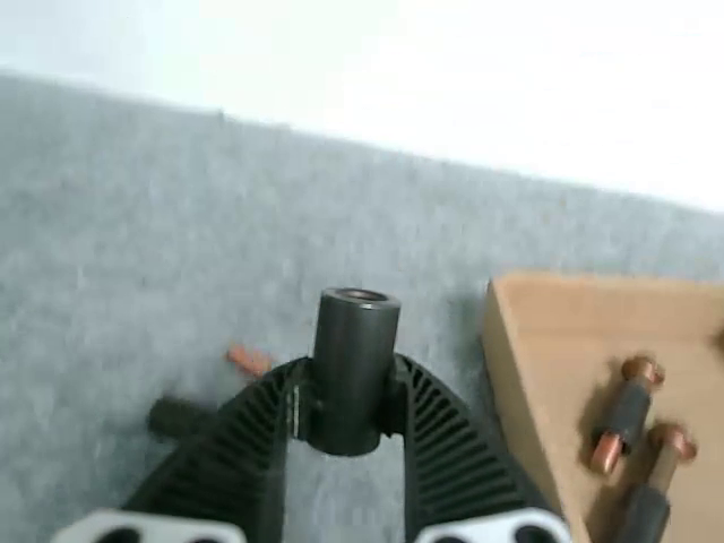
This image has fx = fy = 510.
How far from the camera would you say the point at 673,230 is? 392 mm
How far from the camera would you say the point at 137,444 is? 216 mm
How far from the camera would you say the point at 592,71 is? 384 mm
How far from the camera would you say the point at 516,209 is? 392 mm
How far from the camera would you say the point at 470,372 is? 264 mm
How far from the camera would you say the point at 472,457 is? 91 mm
